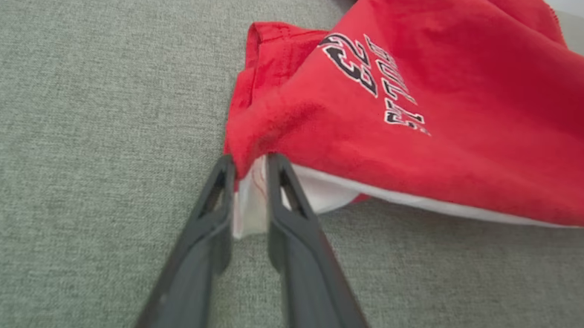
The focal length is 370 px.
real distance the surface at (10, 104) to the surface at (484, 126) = 0.210 m
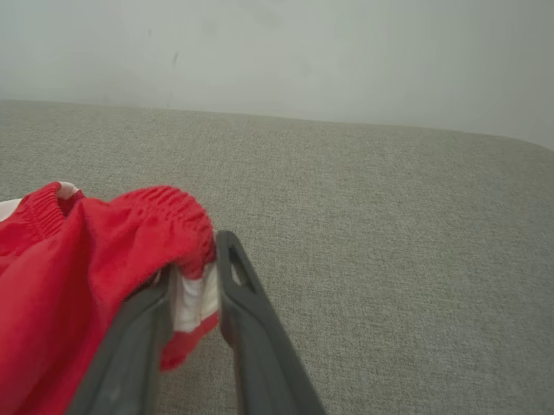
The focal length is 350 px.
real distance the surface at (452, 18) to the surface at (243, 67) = 0.245 m
